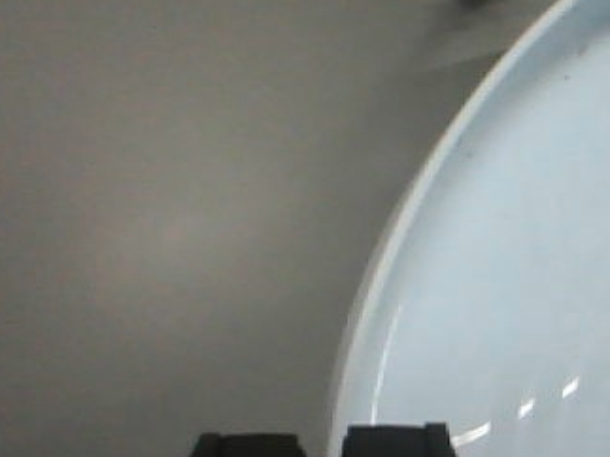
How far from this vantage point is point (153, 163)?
1307 mm

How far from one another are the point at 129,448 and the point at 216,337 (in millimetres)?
156

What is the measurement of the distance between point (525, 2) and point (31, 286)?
1821mm

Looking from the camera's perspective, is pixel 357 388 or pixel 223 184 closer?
pixel 357 388

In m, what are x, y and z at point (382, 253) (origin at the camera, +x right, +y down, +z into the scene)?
(0.011, 0.004, 0.129)

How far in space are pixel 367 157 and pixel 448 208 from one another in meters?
1.881

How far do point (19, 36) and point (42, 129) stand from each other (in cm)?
51.4

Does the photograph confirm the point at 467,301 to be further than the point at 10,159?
No

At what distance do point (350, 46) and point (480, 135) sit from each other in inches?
86.62

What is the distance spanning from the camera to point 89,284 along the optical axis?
1.087 metres

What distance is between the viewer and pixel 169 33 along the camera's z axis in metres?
2.206

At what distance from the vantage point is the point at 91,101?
152.2cm

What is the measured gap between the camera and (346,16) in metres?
2.372

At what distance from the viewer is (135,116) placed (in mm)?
1537

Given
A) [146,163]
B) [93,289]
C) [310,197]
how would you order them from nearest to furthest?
[93,289] < [146,163] < [310,197]

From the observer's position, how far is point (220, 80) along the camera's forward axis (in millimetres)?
2051

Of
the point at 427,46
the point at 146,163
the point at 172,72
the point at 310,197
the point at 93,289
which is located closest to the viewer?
the point at 93,289

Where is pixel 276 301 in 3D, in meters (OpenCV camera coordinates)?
(-0.032, 0.086, 1.096)

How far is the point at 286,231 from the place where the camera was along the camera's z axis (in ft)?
4.106

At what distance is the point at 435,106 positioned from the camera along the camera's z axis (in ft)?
7.211

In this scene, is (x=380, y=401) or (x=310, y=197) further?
(x=310, y=197)

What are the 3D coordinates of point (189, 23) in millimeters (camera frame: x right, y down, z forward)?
(-272, -486, 2244)

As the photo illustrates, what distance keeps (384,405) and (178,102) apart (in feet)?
5.380
